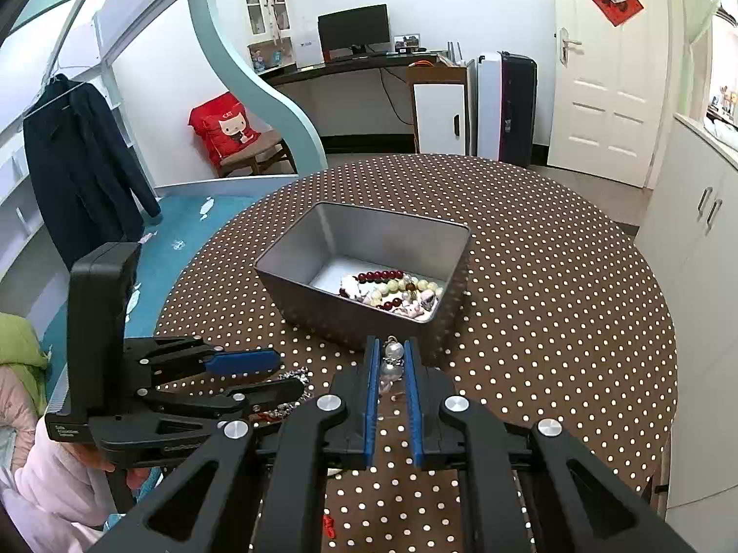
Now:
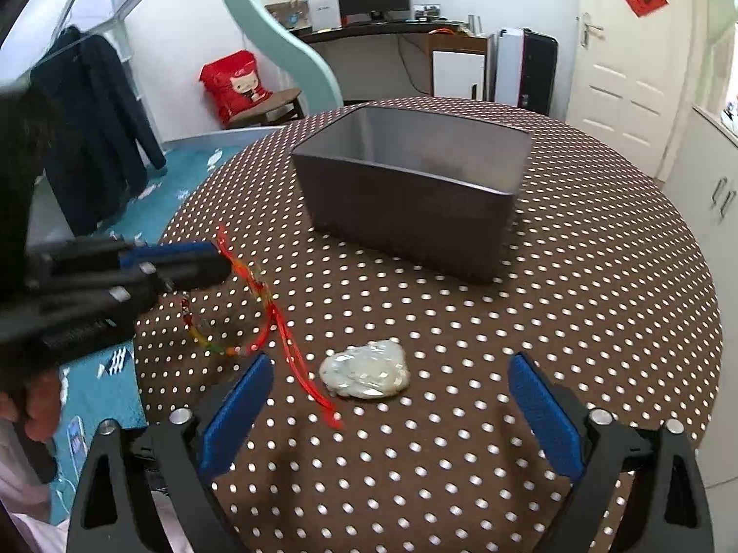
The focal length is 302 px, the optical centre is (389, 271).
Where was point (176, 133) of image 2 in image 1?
[169, 179]
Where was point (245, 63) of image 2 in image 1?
[231, 105]
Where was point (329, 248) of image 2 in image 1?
[297, 341]
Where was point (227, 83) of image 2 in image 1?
[216, 126]
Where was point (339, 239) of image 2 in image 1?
[305, 332]
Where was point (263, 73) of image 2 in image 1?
[250, 114]
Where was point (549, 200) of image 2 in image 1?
[500, 275]
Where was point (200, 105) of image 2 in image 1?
[191, 148]
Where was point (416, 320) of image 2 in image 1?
hidden
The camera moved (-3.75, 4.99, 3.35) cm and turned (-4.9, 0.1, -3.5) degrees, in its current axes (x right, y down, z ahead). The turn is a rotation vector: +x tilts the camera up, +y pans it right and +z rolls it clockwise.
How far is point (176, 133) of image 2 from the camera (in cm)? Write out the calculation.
Same point in image 1: (169, 179)
Lens distortion: too large to triangulate
Estimated depth ≈ 124.5 cm
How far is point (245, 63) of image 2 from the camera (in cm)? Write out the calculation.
Same point in image 1: (231, 105)
Lens distortion: too large to triangulate
Estimated depth ≈ 140.5 cm
